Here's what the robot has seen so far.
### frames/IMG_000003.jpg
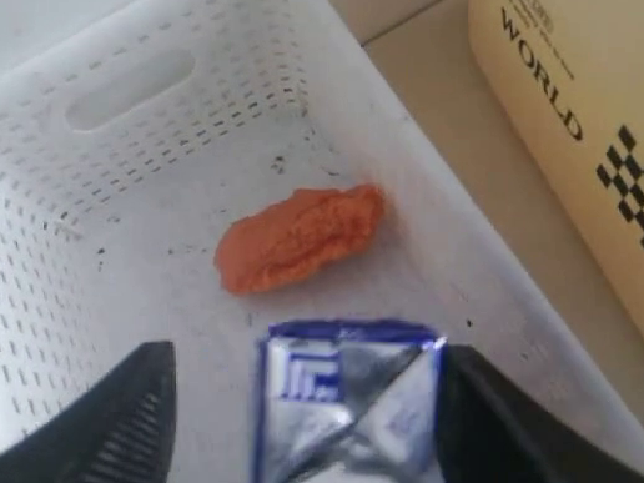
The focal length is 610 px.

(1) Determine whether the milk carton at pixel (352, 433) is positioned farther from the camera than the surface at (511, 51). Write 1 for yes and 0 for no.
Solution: 0
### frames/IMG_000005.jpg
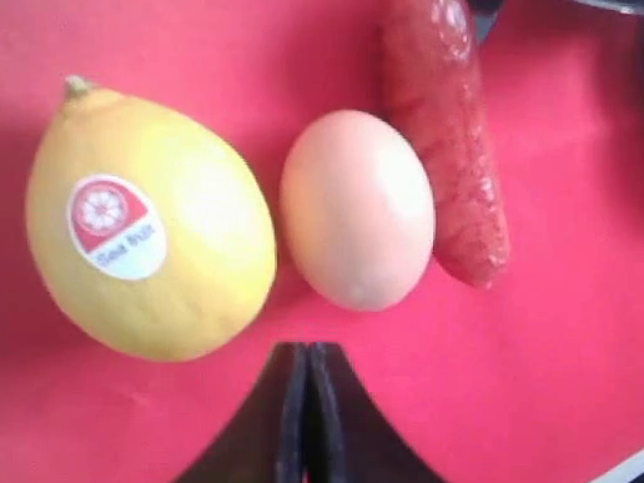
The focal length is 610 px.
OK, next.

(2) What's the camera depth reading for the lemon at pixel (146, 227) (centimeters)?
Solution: ~12.3 centimetres
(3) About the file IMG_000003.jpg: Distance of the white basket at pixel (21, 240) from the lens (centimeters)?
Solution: ~23.6 centimetres
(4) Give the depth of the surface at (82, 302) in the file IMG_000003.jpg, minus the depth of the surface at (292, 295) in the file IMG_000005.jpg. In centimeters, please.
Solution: 6.6 centimetres
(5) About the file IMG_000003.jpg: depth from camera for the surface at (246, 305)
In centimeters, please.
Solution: ~25.7 centimetres
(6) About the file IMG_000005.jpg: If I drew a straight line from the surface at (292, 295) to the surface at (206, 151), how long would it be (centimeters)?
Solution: ~7.0 centimetres
